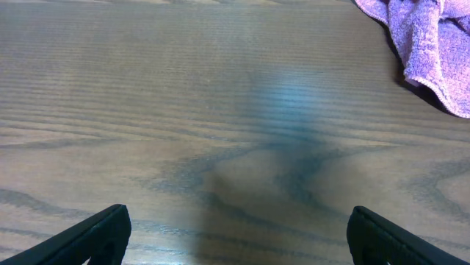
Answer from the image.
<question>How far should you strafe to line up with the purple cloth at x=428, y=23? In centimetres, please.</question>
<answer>19.1 cm to the right.</answer>
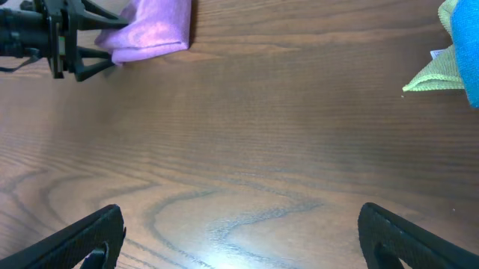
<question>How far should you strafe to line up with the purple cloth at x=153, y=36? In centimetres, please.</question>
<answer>12.3 cm to the left.</answer>
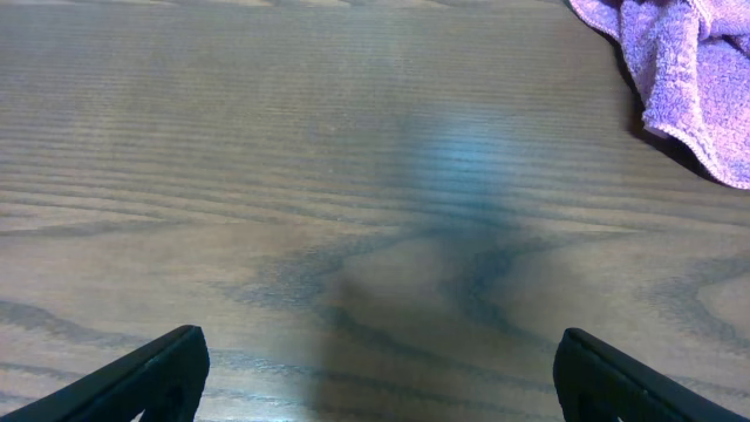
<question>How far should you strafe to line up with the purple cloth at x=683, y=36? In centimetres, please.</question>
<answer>18.7 cm to the right.</answer>
